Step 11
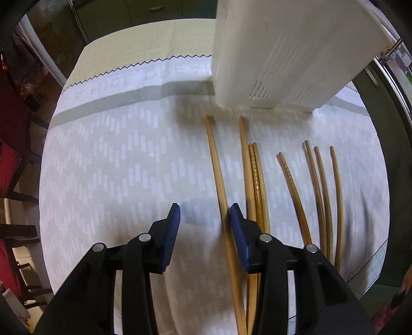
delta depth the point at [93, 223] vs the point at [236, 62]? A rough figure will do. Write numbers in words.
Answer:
Twenty-six millimetres.
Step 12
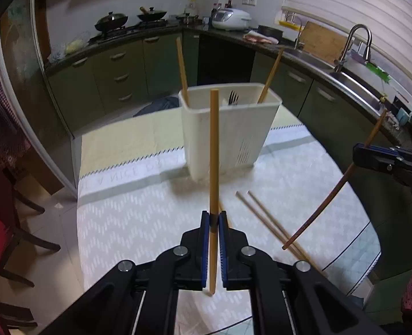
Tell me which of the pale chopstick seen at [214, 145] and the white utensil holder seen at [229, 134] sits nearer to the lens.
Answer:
The pale chopstick.
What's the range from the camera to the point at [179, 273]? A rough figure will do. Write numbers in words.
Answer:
Sixty-seven millimetres.
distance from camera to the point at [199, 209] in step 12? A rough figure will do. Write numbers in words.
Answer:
Two hundred ninety-five millimetres.
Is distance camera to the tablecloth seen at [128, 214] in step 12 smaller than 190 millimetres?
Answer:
No.
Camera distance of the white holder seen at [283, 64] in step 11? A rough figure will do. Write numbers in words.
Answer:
Ninety millimetres.
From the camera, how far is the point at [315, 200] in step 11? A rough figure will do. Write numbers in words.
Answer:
One hundred thirty-eight millimetres.
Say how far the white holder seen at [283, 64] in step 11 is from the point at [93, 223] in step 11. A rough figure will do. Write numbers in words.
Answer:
Two hundred fourteen millimetres.
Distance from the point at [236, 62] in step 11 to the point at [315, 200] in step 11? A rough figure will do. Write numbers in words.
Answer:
One hundred fifty-three millimetres.
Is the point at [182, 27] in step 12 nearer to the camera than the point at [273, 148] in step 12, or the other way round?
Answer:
The point at [273, 148] in step 12.
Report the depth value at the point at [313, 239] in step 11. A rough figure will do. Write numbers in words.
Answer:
One hundred twenty-eight millimetres.
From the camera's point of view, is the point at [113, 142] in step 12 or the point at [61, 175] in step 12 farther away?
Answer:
The point at [61, 175] in step 12.
